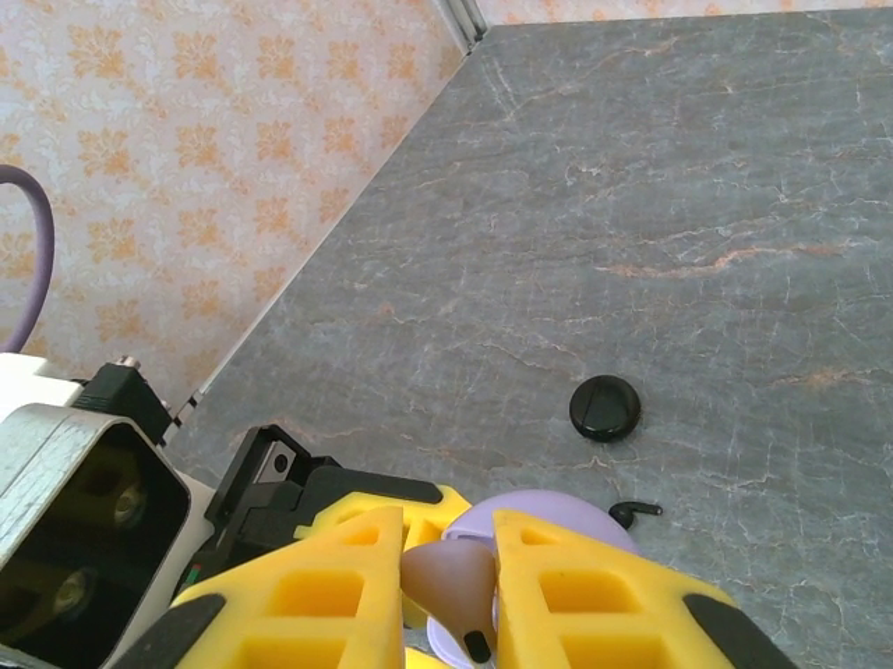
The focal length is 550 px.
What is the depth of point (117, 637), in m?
0.124
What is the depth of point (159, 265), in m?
0.644
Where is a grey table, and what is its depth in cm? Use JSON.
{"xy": [726, 167], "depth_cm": 45.5}
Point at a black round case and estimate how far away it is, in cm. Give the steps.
Location: (604, 409)
Edge pixels: (569, 409), (639, 409)
Span in the image = 639 - 569 = 70 px
Real span: about 4.7 cm
Depth = focal length * real span / span in the image = 550 * 4.7 / 70 = 36.9 cm
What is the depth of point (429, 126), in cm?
70.7
